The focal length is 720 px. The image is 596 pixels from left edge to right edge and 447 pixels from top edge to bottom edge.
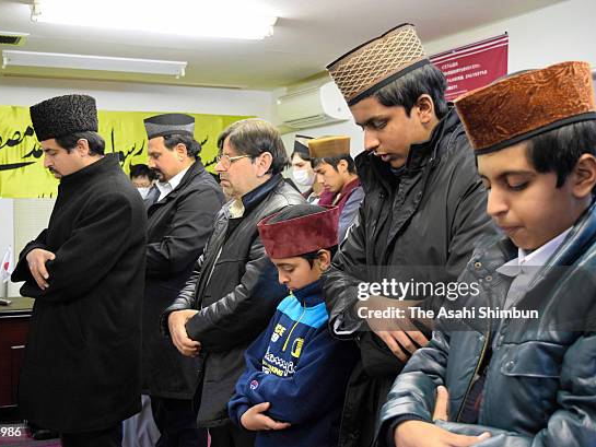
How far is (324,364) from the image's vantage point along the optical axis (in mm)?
1765

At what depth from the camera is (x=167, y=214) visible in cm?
323

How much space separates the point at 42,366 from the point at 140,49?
365 centimetres

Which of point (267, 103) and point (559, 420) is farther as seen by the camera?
point (267, 103)

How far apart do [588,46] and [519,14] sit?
644 mm

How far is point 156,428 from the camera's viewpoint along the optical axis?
3338 mm

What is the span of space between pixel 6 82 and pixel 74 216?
469 centimetres

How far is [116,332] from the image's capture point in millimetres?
2535

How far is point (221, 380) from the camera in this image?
2.20m

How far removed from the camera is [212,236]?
8.47 feet

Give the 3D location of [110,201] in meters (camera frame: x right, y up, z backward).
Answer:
(-0.65, 0.08, -2.50)

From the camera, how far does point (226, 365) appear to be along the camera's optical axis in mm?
2215

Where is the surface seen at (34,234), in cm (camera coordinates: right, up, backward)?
(-246, -10, -668)

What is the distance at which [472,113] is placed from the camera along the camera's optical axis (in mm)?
1101

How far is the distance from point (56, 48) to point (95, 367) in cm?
375

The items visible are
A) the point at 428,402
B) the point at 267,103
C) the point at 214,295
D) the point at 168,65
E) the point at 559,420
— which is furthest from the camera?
the point at 267,103

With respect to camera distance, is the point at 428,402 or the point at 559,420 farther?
the point at 428,402

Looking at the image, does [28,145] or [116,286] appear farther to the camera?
[28,145]

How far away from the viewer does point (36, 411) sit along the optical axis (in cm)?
249

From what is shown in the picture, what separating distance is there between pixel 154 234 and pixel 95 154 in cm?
65

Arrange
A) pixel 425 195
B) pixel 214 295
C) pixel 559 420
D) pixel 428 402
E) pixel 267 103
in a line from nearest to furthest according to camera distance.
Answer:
1. pixel 559 420
2. pixel 428 402
3. pixel 425 195
4. pixel 214 295
5. pixel 267 103

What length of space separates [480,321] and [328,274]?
0.62 metres

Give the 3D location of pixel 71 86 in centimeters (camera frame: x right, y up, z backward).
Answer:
(-220, 133, -695)
